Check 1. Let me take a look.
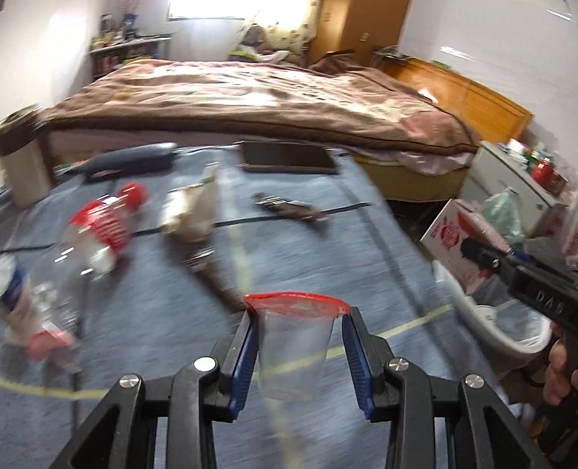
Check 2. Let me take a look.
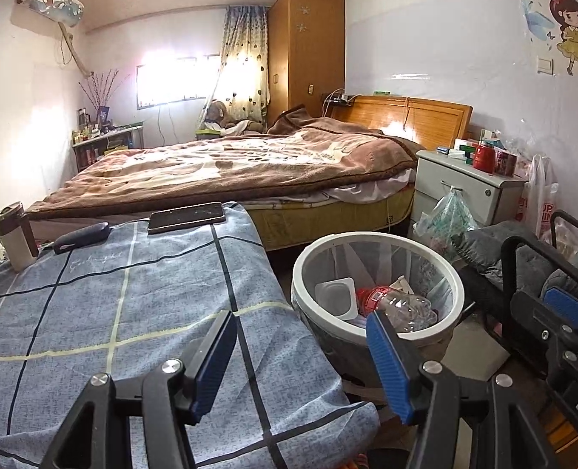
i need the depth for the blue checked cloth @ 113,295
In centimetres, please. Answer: It's about 30.3 centimetres away.
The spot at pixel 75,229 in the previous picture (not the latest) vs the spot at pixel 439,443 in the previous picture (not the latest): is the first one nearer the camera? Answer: no
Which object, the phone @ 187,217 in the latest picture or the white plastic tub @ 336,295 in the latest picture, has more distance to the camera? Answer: Farther: the phone
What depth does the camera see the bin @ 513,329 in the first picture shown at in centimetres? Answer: That's 30.6 centimetres.
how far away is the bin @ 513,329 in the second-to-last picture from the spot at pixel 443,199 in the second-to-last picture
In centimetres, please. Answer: Around 78.3 centimetres.
